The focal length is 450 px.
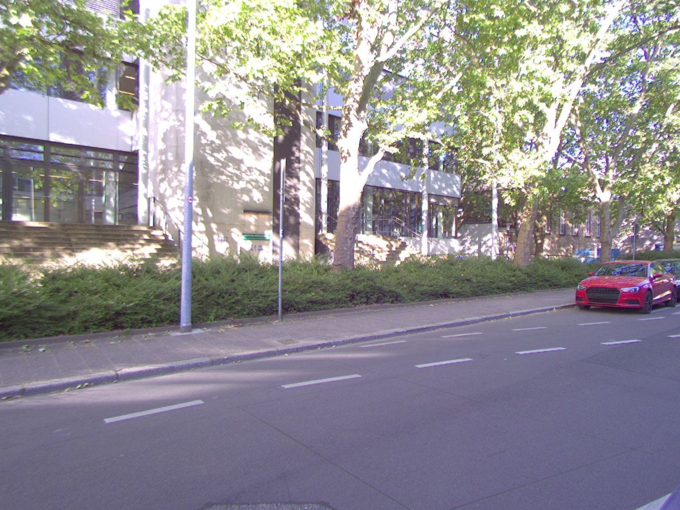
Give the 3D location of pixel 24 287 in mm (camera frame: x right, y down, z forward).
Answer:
(-4962, 494, 7119)

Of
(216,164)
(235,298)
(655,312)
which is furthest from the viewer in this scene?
(216,164)

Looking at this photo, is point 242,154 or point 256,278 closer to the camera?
point 256,278

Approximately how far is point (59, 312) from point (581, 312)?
38.8ft

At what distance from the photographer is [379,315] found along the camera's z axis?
10124 mm

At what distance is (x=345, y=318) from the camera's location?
9.62 m

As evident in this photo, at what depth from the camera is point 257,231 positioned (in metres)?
18.1

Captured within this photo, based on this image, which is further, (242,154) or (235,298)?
(242,154)

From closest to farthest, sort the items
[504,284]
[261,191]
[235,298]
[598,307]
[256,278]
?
[235,298]
[256,278]
[598,307]
[504,284]
[261,191]

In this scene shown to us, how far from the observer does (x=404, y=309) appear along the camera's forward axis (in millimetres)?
11177

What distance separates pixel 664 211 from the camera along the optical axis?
27787 millimetres

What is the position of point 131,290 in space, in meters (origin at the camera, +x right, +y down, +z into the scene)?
(-3.76, 0.62, 8.16)

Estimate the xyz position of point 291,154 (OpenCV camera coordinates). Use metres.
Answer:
(-2.08, -4.09, 19.07)

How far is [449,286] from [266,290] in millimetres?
5970

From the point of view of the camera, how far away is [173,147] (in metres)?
16.5

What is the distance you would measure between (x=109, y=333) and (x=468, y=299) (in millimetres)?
9912

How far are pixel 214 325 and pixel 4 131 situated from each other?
14313mm

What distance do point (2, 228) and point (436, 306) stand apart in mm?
12696

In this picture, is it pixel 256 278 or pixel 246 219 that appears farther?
pixel 246 219

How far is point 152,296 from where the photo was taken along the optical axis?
8.18 m

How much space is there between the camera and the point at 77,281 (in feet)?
25.9

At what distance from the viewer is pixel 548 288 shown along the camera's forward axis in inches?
664

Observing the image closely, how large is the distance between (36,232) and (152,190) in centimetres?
450
